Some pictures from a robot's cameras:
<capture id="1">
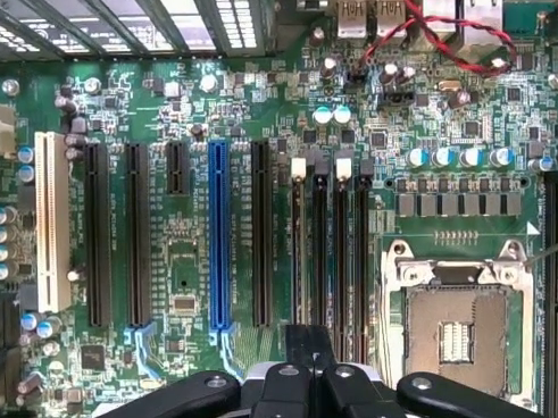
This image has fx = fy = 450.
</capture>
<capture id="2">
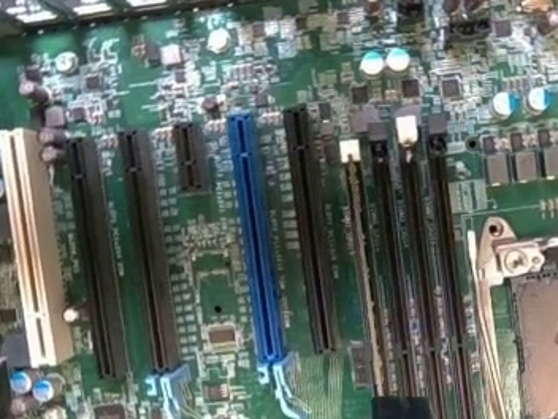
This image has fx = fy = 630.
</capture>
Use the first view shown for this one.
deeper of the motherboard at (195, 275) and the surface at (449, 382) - the motherboard at (195, 275)
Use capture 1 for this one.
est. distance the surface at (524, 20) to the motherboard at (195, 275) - 20.2 centimeters
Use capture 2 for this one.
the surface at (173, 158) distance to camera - 24.3 centimeters
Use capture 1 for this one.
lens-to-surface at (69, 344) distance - 22.5 centimeters
